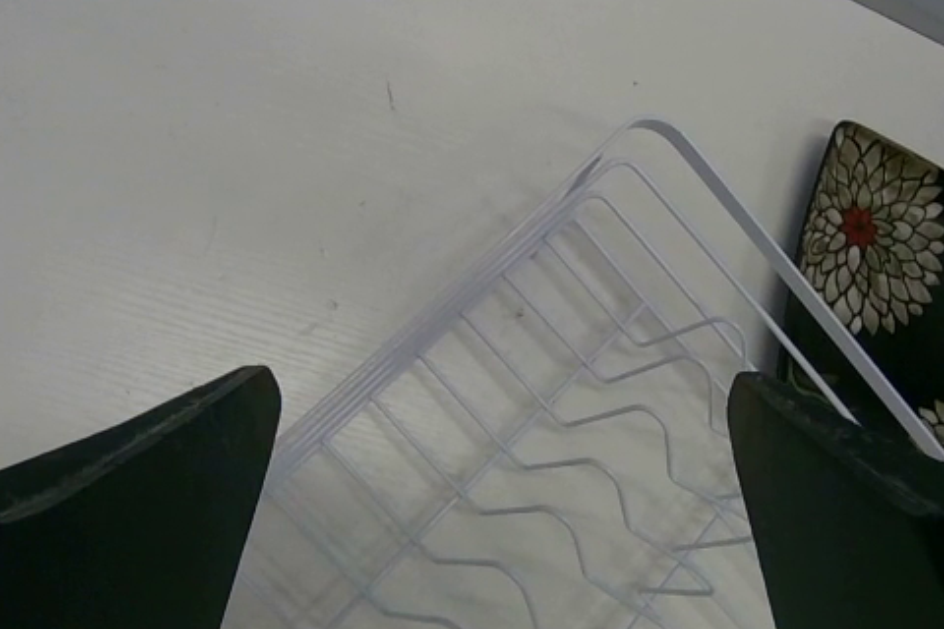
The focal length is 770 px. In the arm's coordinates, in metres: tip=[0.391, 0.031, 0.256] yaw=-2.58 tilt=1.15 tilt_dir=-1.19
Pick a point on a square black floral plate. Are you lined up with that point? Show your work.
Square black floral plate: at (925, 266)
Where the gripper would land if it went straight down: (338, 439)
Error right in the picture ≈ 0.360 m
Error up in the picture ≈ 0.116 m
Picture right, in the arm's axes = (cos(yaw), sin(yaw)) = (cos(-2.58), sin(-2.58)) = (-0.846, -0.533)
Picture up, in the arm's axes = (-sin(yaw), cos(yaw)) = (0.533, -0.846)
Move = error right × picture right + error up × picture up = 0.360 × (-0.846, -0.533) + 0.116 × (0.533, -0.846) = (-0.243, -0.290) m
Goal = tip + move = (0.391, 0.031) + (-0.243, -0.290) = (0.148, -0.259) m
Distance to move = √((-0.243)² + (-0.290)²) = 0.378 m
Lined up (within 0.02 m)? 0.378 ≥ 0.02, so no
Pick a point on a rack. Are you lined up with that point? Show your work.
Rack: at (502, 561)
Where the gripper would land if it went straight down: (338, 439)
Error right in the picture ≈ 0.082 m
Error up in the picture ≈ -0.057 m
Picture right, in the arm's axes = (cos(yaw), sin(yaw)) = (cos(-2.58), sin(-2.58)) = (-0.846, -0.533)
Picture up, in the arm's axes = (-sin(yaw), cos(yaw)) = (0.533, -0.846)
Move = error right × picture right + error up × picture up = 0.082 × (-0.846, -0.533) + (-0.057) × (0.533, -0.846) = (-0.100, 0.005) m
Goal = tip + move = (0.391, 0.031) + (-0.100, 0.005) = (0.291, 0.036) m
Distance to move = √((-0.100)² + 0.005²) = 0.100 m
Lined up (within 0.02 m)? 0.100 ≥ 0.02, so no
